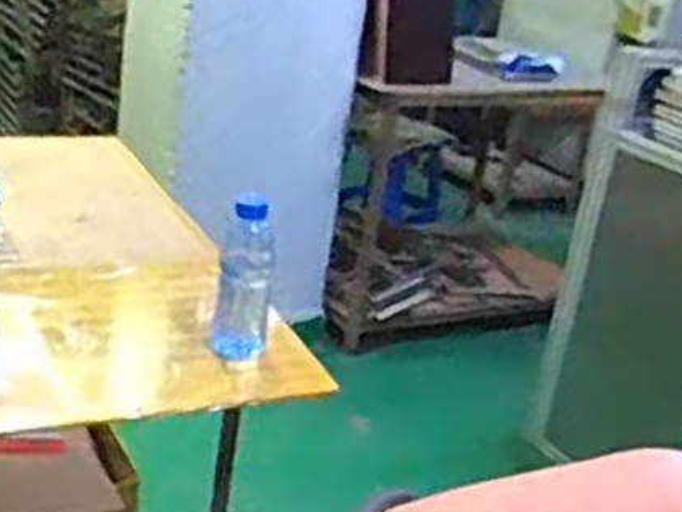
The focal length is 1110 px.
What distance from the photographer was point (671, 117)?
2.260 meters

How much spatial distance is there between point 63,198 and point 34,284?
0.293 metres

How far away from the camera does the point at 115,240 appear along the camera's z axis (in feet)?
5.955

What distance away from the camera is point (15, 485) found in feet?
6.156

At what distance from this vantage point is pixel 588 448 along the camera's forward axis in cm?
247.5

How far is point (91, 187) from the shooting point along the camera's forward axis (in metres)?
1.813

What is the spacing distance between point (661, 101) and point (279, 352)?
1.186m

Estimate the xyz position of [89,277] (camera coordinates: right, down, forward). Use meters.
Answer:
(-0.357, 0.031, 1.551)

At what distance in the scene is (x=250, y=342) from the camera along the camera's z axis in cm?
140.8

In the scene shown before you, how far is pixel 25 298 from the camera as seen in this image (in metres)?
1.530

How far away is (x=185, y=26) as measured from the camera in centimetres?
289.9

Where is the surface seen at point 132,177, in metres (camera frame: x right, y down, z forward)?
(-0.353, -0.132, 1.846)

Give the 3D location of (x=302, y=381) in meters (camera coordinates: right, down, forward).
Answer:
(-0.051, 0.158, 1.393)

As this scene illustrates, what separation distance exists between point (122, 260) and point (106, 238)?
1.84 inches

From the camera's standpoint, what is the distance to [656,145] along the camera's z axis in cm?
224.7
